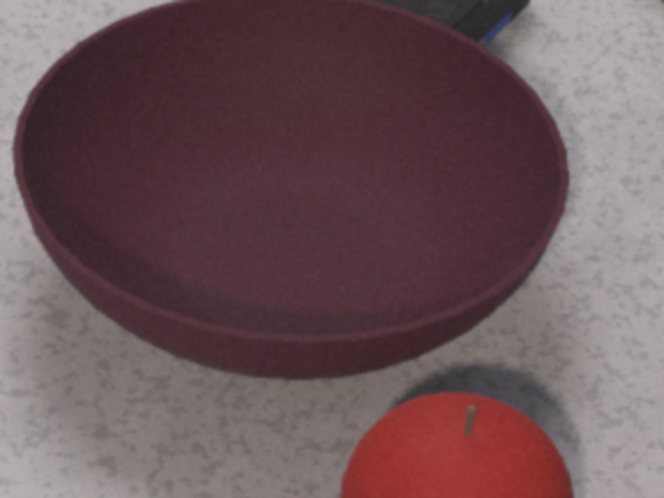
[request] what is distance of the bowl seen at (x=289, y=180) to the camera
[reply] 84.0cm
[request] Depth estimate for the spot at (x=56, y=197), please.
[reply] 78.7cm
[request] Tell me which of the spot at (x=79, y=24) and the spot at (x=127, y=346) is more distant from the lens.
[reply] The spot at (x=79, y=24)
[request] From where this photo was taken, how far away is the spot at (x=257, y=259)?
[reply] 80.8cm
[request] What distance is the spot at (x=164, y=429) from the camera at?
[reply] 74.8cm
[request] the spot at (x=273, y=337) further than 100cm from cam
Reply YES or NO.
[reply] NO
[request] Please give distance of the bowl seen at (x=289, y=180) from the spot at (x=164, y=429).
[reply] 13.2cm
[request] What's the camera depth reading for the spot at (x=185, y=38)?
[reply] 83.9cm
